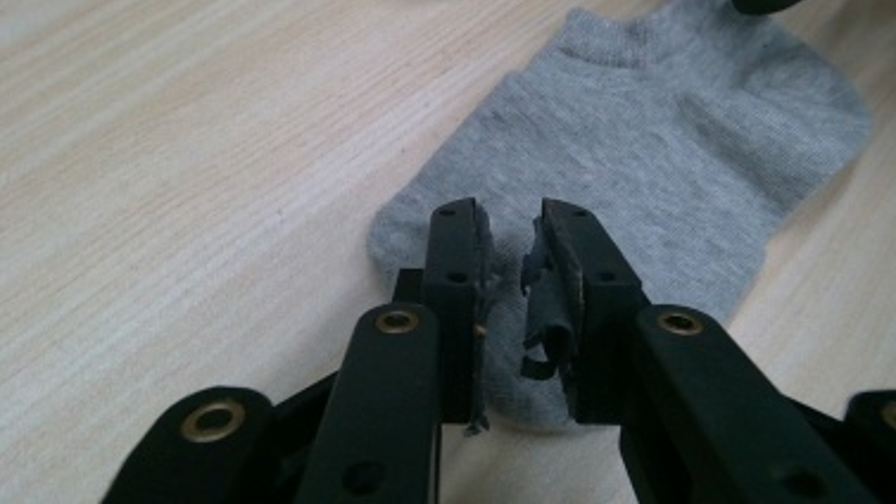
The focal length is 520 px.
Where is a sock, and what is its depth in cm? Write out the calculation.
Location: (678, 120)
Opposite edges: (499, 84), (736, 308)
Span in the image = sqrt((736 - 499)^2 + (308 - 84)^2) = 326 px
True span ≈ 7.9 cm
Distance from the camera = focal length * true span / span in the image = 520 * 7.9 / 326 = 12.6 cm
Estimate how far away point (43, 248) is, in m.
0.11
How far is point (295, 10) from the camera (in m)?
0.15
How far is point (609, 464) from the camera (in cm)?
10.6
